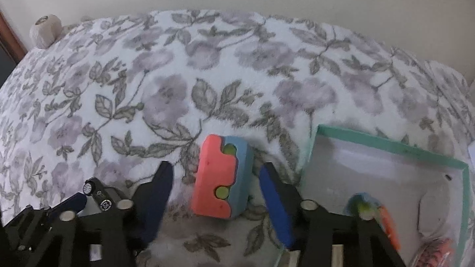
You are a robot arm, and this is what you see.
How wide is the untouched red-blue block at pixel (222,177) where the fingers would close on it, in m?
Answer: 0.045 m.
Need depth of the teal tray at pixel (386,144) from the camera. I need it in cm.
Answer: 13.2 cm.
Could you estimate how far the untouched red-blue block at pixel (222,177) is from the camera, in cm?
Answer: 15.3 cm.
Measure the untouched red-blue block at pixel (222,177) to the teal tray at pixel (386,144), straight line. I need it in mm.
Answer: 151 mm.
